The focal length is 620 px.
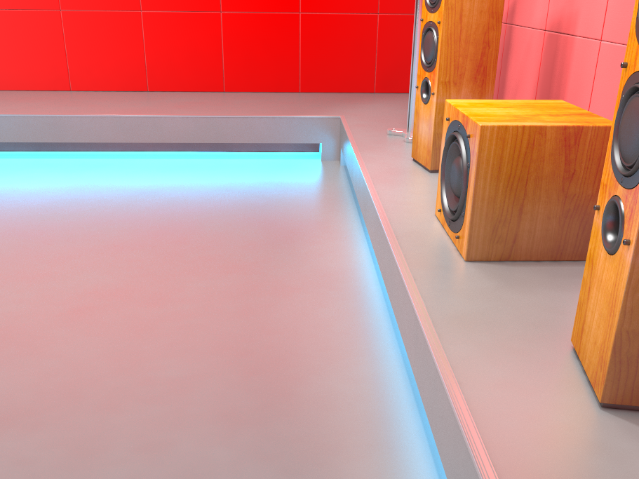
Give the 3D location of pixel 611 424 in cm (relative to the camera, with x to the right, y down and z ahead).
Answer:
(48, 30, 103)

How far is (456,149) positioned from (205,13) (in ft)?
8.91

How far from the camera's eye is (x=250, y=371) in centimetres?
159

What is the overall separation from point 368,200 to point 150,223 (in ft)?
3.07

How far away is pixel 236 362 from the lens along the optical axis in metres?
1.62

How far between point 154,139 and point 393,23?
172 centimetres

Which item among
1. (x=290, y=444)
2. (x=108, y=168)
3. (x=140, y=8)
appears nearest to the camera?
(x=290, y=444)

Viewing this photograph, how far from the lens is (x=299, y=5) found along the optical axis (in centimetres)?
392

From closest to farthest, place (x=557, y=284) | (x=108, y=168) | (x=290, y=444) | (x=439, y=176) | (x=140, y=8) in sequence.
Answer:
1. (x=290, y=444)
2. (x=557, y=284)
3. (x=439, y=176)
4. (x=108, y=168)
5. (x=140, y=8)

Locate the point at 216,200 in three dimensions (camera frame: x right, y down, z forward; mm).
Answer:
(-470, -179, 2827)

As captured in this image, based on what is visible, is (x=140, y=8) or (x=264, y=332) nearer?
(x=264, y=332)

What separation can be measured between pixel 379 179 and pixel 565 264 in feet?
2.79

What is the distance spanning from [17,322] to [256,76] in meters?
2.67

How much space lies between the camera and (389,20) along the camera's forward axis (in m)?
3.98

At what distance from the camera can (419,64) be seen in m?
2.40

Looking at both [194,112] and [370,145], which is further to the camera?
[194,112]

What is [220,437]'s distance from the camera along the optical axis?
135 centimetres

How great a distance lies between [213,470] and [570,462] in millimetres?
685

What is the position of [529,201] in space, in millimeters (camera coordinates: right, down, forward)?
(527, -95, 1568)

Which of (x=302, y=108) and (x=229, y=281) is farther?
(x=302, y=108)

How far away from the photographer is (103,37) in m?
3.94

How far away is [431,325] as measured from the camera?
51.7 inches

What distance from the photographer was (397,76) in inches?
162
